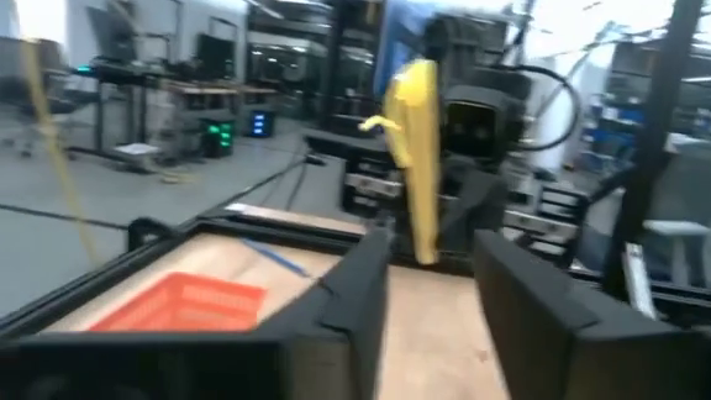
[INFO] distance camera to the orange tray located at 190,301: 17 inches.
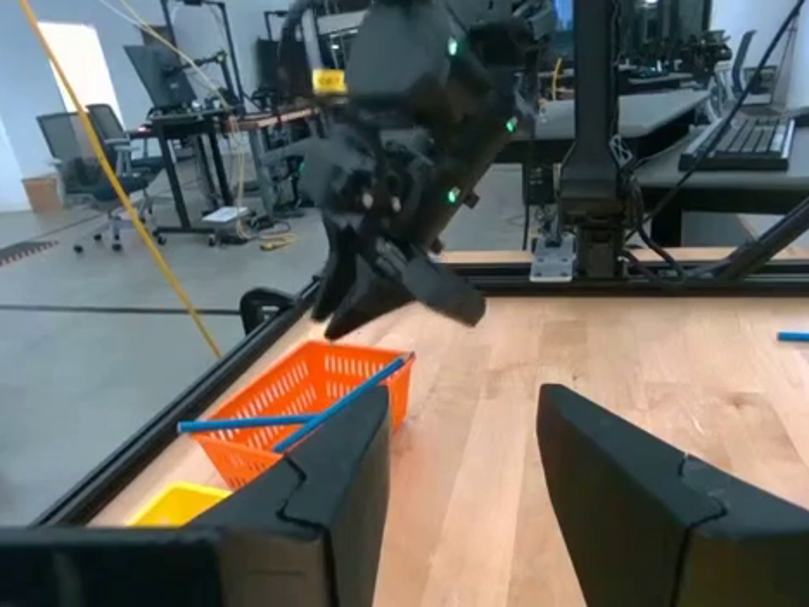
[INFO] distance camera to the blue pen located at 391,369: 18 inches.
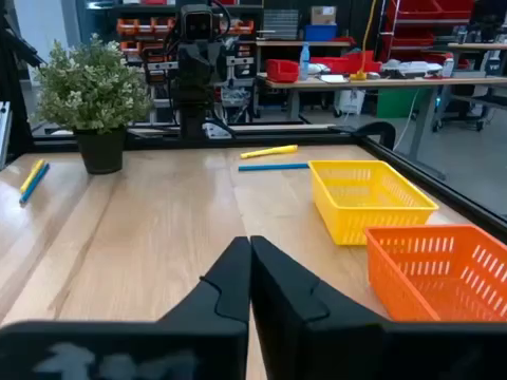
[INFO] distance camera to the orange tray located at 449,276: 13 inches.
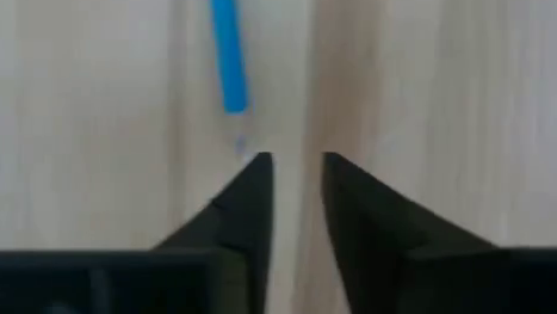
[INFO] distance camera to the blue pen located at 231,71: 5 inches.
